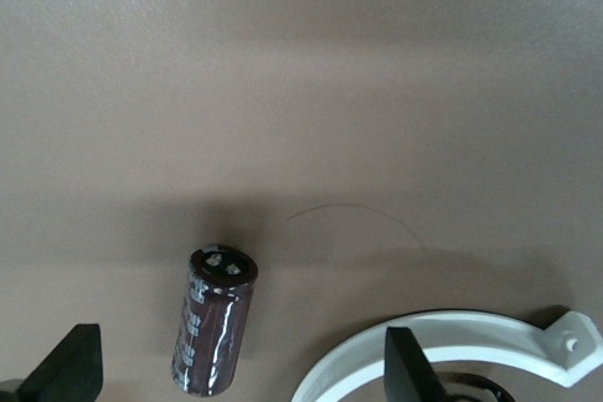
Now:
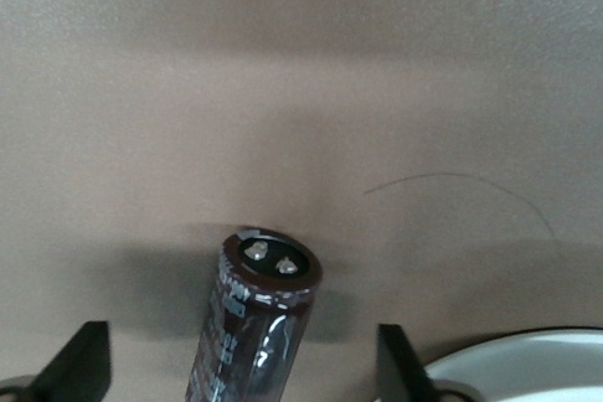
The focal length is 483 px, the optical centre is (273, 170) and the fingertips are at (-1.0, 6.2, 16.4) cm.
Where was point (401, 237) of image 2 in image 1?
[315, 247]
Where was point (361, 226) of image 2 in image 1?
[287, 240]
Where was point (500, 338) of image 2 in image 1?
[394, 318]
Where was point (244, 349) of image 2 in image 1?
[206, 325]
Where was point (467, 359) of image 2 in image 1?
[372, 334]
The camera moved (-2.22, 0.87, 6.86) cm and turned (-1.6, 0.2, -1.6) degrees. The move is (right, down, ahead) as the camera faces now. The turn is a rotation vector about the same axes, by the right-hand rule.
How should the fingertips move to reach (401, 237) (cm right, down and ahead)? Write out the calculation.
Match in image 1: (315, 247)
Lens distortion: small
Corrected for the turn = (315, 247) rotated by (1.6, -0.2, 1.6) degrees = (311, 234)
Parallax in x = 311 - 401 = -90 px
Pixels from centre = 311 - 273 = 38 px
Depth = (focal length * move right - pixels from centre * move ahead) / parallax = (483 * (-2.22) - 38 * 6.86) / (-90) = (-1072.26 - 260.68) / (-90) = -1332.94 / (-90) = 14.8 cm
Right of the camera = (x - centre x) * depth / focal length = (401 - 273) * 14.8 / 483 = 3.9 cm
Down from the camera = (y - centre y) * depth / focal length = (237 - 170) * 14.8 / 483 = 2.1 cm
Offset = (right, down, depth) - fingertips = (3.9, 2.1, 14.8) - (-1.0, 6.2, 16.4) = (4.9, -4.1, -1.6) cm
Between the fingers? no
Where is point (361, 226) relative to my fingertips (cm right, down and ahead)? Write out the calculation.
Match in image 1: (287, 240)
Lens distortion: small
Corrected for the turn = (287, 240) rotated by (1.6, -0.2, 1.6) degrees = (284, 227)
Parallax in x = 284 - 361 = -77 px
Pixels from centre = 284 - 273 = 11 px
Depth = (focal length * move right - pixels from centre * move ahead) / parallax = (483 * (-2.22) - 11 * 6.86) / (-77) = (-1072.26 - 75.46) / (-77) = -1147.72 / (-77) = 14.9 cm
Right of the camera = (x - centre x) * depth / focal length = (361 - 273) * 14.9 / 483 = 2.7 cm
Down from the camera = (y - centre y) * depth / focal length = (226 - 170) * 14.9 / 483 = 1.7 cm
Offset = (right, down, depth) - fingertips = (2.7, 1.7, 14.9) - (-1.0, 6.2, 16.4) = (3.7, -4.5, -1.5) cm
Between the fingers? no
